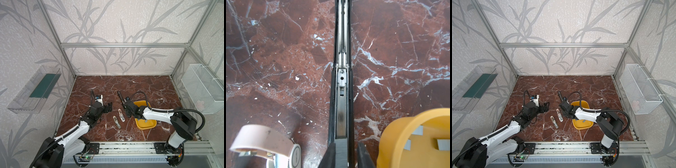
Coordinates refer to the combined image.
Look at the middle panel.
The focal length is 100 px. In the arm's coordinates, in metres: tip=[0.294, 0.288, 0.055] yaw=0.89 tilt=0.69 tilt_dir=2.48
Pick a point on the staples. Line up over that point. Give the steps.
Staples: pixel (446, 144)
Going straight down, the gripper lands at: (344, 144)
Error right in the image ≈ 0.135 m
Error up in the image ≈ -0.008 m
Image right, in the arm's axes = (cos(yaw), sin(yaw)) = (cos(0.89), sin(0.89)) = (0.629, 0.777)
Image up, in the arm's axes = (-sin(yaw), cos(yaw)) = (-0.777, 0.629)
Move = error right × image right + error up × image up = 0.135 × (0.629, 0.777) + (-0.008) × (-0.777, 0.629) = (0.091, 0.100) m
Goal = tip + move = (0.294, 0.288) + (0.091, 0.100) = (0.385, 0.388) m
Length of the move = √(0.091² + 0.100²) = 0.135 m
Lined up already (within 0.02 m)? 0.135 ≥ 0.02, so no
